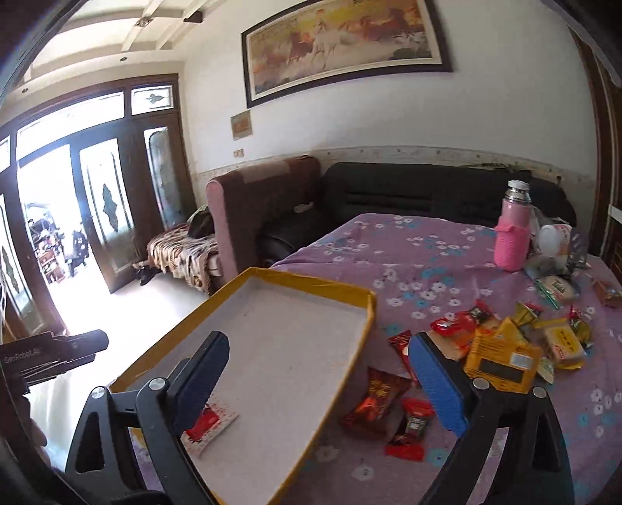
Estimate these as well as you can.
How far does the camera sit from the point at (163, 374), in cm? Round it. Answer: Close to 25 centimeters.
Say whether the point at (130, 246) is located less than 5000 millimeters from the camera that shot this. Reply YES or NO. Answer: YES
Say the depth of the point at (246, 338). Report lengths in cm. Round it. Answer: 32 centimeters or so.
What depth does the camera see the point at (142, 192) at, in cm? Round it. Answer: Roughly 229 centimeters.
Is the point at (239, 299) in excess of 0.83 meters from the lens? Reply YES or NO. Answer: NO
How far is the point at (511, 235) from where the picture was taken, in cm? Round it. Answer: Its depth is about 36 centimeters.
